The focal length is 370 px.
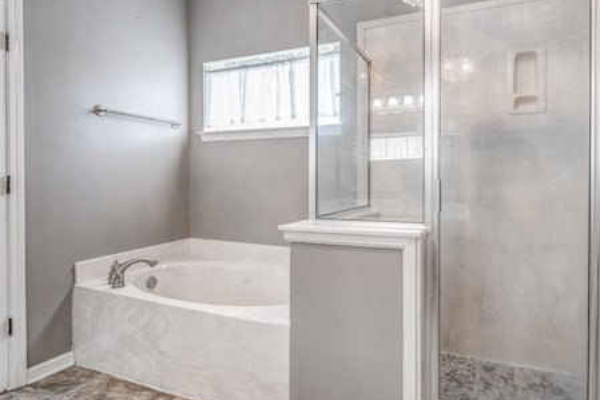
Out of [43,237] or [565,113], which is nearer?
[565,113]

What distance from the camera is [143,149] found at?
2.77m

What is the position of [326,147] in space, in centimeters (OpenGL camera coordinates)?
(14, 27, -186)

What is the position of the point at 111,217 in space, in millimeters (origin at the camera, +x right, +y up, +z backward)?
(-1212, -107, -2582)

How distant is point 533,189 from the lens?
183 centimetres

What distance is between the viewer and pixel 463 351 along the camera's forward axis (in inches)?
68.6

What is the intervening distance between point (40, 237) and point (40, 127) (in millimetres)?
599

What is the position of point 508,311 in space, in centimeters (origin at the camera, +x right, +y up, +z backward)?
(111, -59, -187)

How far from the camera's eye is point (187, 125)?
3.10 meters

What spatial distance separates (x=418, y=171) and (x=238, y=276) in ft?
5.16

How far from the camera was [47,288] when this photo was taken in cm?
226

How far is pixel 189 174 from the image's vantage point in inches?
124

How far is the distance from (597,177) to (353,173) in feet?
3.71

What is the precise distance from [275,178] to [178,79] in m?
1.13

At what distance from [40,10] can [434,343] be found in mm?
2631

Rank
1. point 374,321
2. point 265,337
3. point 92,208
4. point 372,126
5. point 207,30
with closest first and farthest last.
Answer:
point 374,321
point 265,337
point 372,126
point 92,208
point 207,30

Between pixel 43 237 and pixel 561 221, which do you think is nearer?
pixel 561 221

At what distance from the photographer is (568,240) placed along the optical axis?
1600 mm

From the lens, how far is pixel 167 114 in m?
2.92

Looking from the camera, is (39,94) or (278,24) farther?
(278,24)

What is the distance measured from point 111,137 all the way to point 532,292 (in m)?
2.68

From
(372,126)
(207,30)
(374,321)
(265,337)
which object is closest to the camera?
(374,321)

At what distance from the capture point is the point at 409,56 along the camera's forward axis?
6.52 feet
